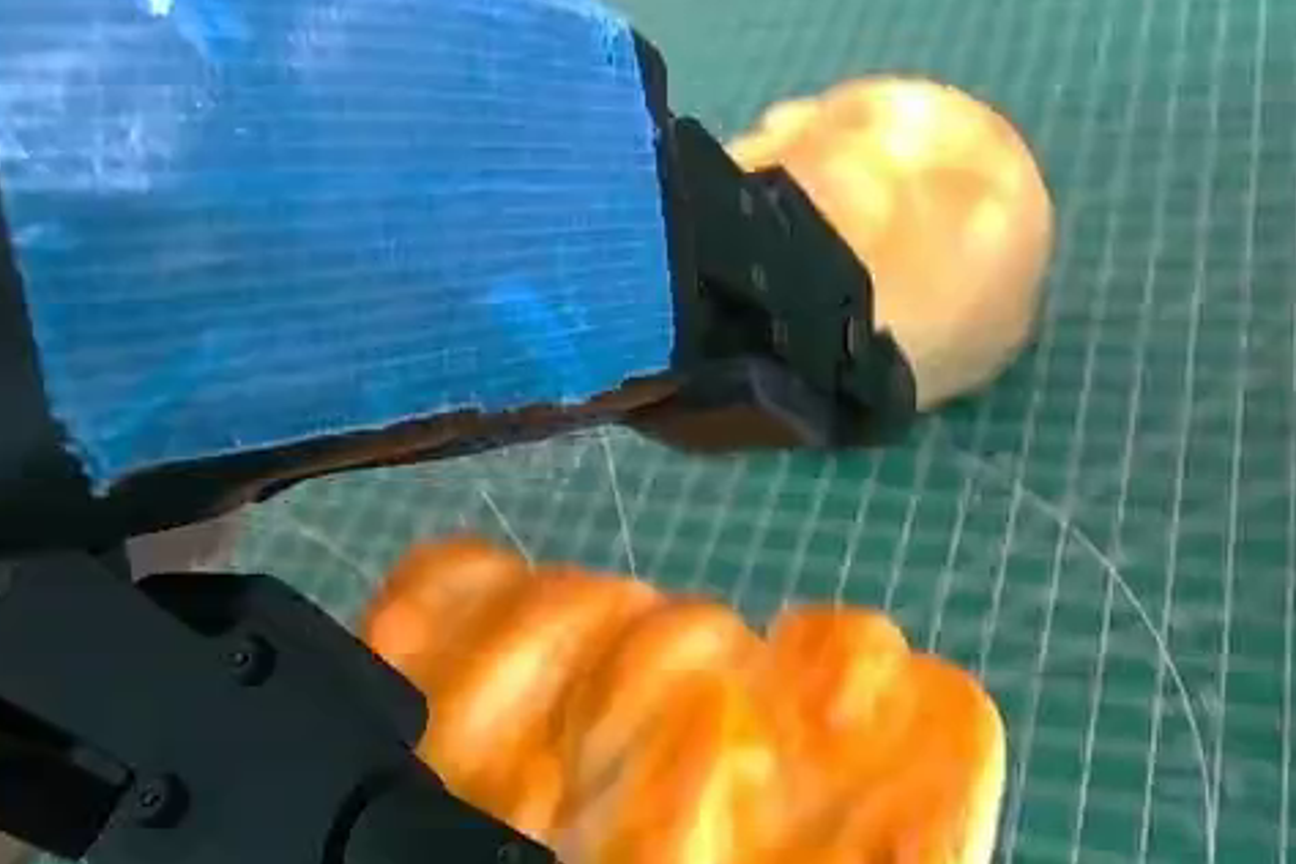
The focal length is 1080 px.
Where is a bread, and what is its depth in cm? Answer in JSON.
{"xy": [917, 170], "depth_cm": 20.6}
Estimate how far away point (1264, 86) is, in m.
0.266
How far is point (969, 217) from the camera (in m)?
0.203
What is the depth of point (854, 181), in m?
0.207
